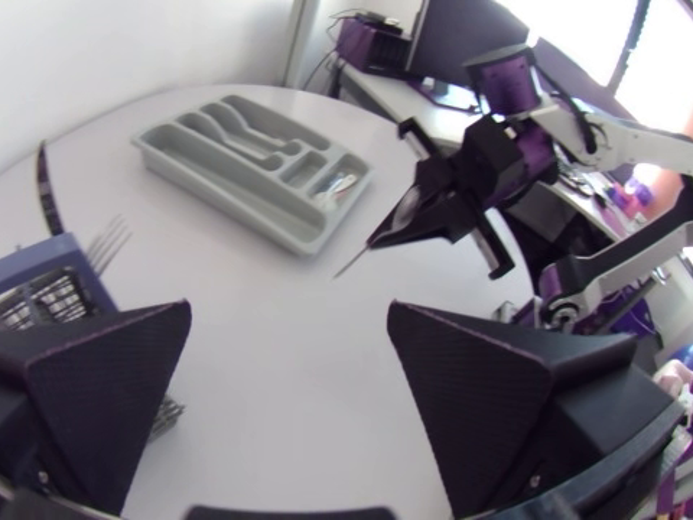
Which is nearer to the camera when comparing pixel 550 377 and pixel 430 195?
pixel 550 377

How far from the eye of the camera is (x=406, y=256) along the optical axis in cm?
52.9

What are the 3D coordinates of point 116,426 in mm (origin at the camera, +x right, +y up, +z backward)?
(-50, -40, -54)

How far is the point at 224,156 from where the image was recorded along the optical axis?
476 mm

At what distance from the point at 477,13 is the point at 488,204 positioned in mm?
1216

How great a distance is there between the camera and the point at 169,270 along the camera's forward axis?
0.366 m

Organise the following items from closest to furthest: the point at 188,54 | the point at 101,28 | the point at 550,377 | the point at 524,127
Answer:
the point at 550,377 → the point at 524,127 → the point at 101,28 → the point at 188,54

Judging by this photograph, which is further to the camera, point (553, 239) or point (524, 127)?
point (553, 239)

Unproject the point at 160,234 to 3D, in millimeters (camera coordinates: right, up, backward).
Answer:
(-251, 32, -393)

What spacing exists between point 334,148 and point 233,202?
0.863 feet

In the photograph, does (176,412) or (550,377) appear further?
(176,412)

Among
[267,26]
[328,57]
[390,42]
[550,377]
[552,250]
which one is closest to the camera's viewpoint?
[550,377]

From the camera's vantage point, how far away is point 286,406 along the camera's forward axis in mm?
316

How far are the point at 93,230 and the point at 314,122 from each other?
565 millimetres

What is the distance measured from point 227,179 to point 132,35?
451 millimetres

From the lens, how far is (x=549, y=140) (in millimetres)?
243

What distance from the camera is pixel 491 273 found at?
0.867 feet

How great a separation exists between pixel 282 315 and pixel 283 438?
148 millimetres

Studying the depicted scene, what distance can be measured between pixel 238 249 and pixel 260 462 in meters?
0.275

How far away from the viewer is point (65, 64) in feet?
1.196

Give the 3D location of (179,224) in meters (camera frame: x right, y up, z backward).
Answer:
(-0.234, 0.048, -0.417)

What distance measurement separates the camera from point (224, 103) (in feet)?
1.953

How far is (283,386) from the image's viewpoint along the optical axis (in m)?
0.330
